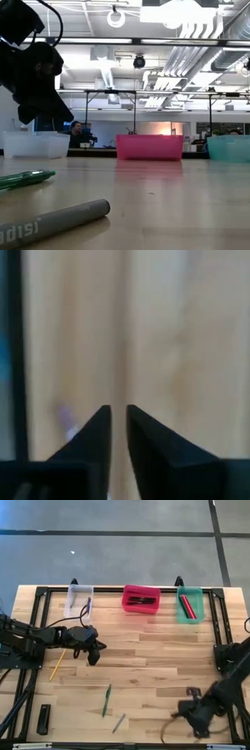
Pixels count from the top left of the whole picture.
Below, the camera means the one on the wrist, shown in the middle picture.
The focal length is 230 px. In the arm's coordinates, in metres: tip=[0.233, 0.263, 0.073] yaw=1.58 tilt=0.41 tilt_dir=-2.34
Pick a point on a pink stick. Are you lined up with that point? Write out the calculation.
Pink stick: at (65, 419)
Going straight down, the gripper lands at: (140, 390)
Offset right in the picture ≈ -0.065 m
Offset up in the picture ≈ -0.027 m
Picture right, in the arm's axes = (cos(yaw), sin(yaw)) = (cos(1.58), sin(1.58)) = (-0.009, 1.000)
Picture up, in the arm's axes = (-sin(yaw), cos(yaw)) = (-1.000, -0.009)
Move = offset right × picture right + offset up × picture up = -0.065 × (-0.009, 1.000) + (-0.027) × (-1.000, -0.009) = (0.028, -0.065) m
New position = tip + move = (0.233, 0.263) + (0.028, -0.065) = (0.261, 0.198) m
Length of the move = √(0.028² + (-0.065)²) = 0.071 m
Lined up (within 0.02 m)? 0.071 ≥ 0.02, so no
